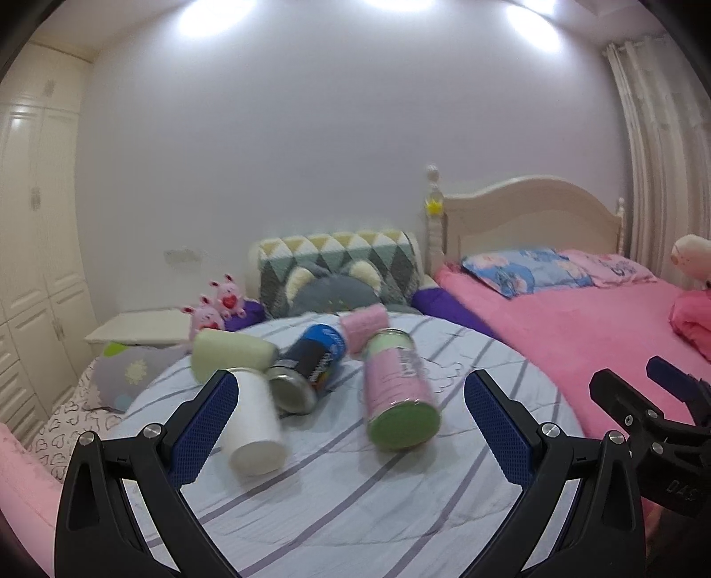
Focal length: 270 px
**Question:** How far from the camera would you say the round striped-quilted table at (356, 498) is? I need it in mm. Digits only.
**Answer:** 174

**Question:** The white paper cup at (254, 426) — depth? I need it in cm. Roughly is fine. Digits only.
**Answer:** 19

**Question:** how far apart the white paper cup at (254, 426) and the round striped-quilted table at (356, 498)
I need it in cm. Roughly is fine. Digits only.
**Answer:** 10

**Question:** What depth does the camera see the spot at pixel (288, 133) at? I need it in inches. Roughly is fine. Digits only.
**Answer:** 43

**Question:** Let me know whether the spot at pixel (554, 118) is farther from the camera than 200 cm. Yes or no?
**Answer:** No.

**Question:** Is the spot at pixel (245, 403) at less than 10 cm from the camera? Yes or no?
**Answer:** No.

